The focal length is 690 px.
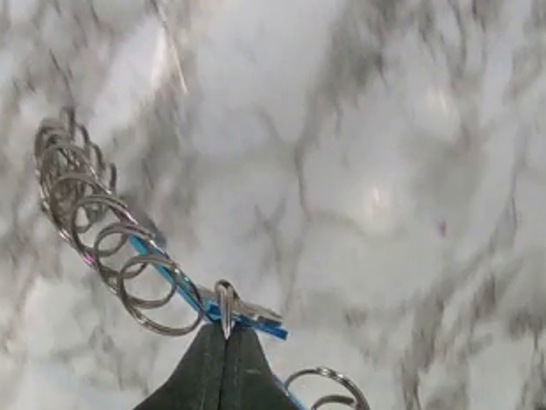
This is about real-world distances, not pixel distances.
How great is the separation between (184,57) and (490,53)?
0.17 m

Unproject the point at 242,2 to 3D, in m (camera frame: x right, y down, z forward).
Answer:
(-0.016, -0.104, 0.367)

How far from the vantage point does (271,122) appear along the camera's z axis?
368 mm

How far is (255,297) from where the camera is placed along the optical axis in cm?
36.3

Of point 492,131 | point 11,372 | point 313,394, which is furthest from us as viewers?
point 492,131

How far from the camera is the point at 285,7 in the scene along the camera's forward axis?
371mm

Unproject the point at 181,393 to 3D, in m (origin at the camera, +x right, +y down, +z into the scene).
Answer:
(-0.014, 0.028, 0.102)

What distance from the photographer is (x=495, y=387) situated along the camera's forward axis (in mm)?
389

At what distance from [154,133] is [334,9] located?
0.383 feet

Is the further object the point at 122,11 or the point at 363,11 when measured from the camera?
the point at 363,11

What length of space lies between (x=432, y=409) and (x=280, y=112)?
0.18 meters

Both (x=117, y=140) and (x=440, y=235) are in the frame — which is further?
(x=440, y=235)

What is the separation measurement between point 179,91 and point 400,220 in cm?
13.7

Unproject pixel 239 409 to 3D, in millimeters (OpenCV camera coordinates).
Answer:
(-5, 29, 95)

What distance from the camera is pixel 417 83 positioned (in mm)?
385

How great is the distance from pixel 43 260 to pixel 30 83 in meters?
0.09

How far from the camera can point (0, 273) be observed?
1.110 ft

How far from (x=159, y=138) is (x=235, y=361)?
0.822ft

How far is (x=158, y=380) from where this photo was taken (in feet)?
1.15

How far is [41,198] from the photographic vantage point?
0.34 meters

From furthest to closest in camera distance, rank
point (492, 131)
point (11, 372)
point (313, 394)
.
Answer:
1. point (492, 131)
2. point (313, 394)
3. point (11, 372)

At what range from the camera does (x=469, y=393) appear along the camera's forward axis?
0.39 m

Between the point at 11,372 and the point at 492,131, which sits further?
the point at 492,131
